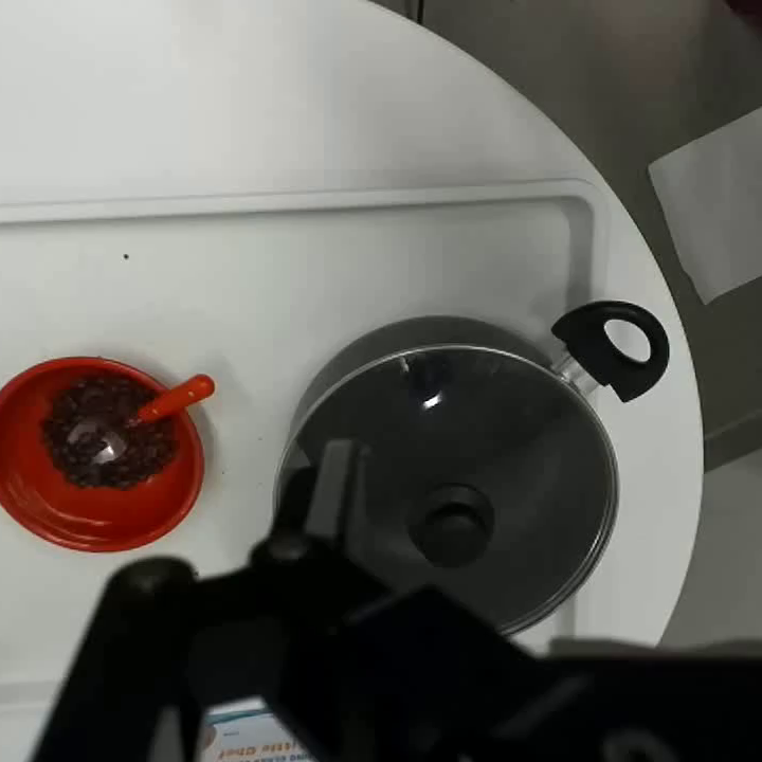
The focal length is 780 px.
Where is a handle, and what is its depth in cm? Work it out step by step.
Pixel: (630, 374)
Opposite edges: (582, 306), (656, 380)
Span in pixels = √((656 - 582)² + (380 - 306)²) = 105 px
Real span ≈ 7.6 cm
Distance from the camera = focal length · real span / span in pixels = 780 · 7.6 / 105 = 56.5 cm
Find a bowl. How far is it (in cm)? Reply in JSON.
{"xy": [103, 520], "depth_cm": 63.2}
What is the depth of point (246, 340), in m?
0.612
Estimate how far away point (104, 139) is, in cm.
55.6
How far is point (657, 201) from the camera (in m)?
1.452
